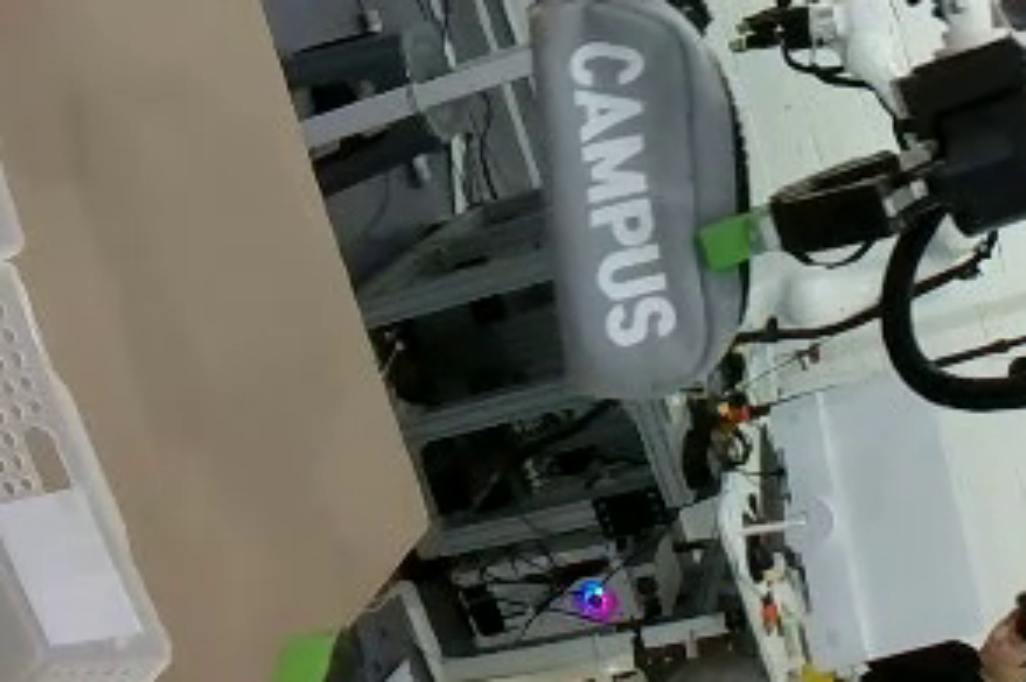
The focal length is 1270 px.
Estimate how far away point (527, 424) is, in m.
2.760
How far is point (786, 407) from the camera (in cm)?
259.1
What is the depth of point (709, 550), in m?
2.648
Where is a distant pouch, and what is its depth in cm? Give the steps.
Location: (621, 236)
Endpoints: (544, 200), (748, 170)
Apparent size = sqrt((748 - 544)^2 + (200 - 170)^2) = 206 px
True size ≈ 10.2 cm
Distance = focal length * true size / apparent size = 1270 * 10.2 / 206 = 62.9 cm
